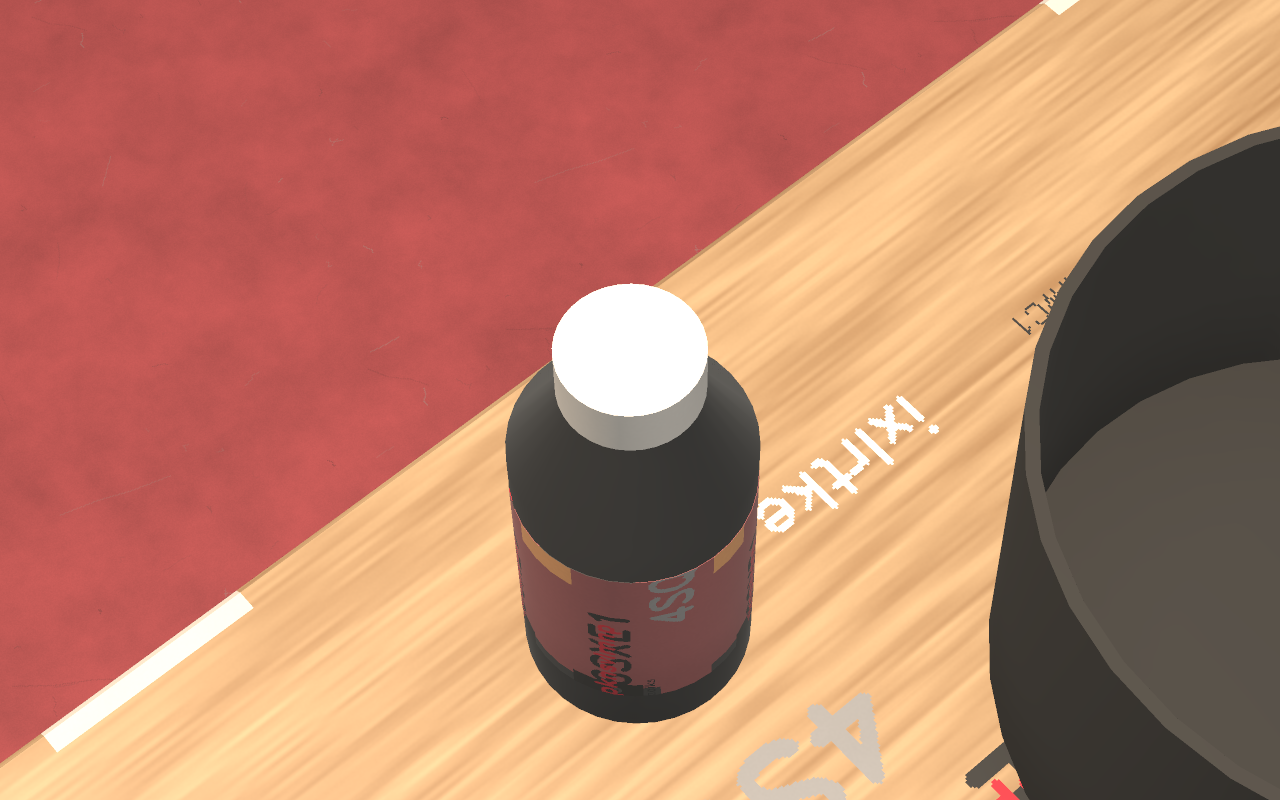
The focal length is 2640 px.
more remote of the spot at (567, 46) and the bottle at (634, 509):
spot at (567, 46)
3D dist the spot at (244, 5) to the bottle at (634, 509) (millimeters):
1205
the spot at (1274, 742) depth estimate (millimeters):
585
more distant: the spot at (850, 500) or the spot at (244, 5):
spot at (244, 5)
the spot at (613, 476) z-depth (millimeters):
514
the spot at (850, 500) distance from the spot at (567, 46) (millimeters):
1057
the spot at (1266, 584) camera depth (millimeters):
605
